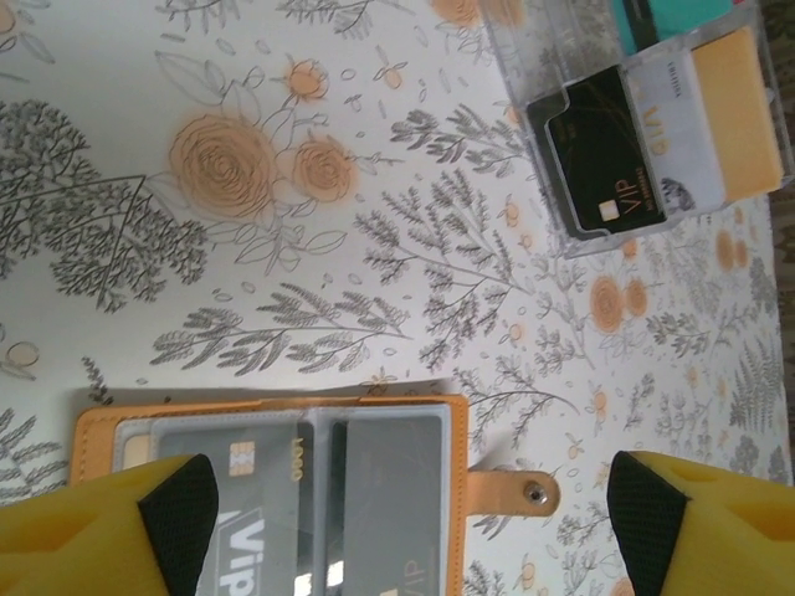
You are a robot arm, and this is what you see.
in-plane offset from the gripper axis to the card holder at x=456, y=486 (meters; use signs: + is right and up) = [0.023, -0.105]
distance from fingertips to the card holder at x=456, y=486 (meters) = 0.143
